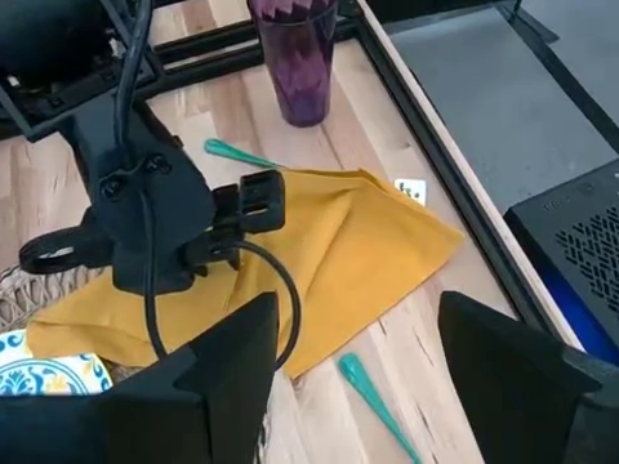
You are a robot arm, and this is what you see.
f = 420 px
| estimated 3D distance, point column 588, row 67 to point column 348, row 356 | 1634 mm. |
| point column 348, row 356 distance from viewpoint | 398 mm. |
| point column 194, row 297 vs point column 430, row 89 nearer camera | Point column 194, row 297. |
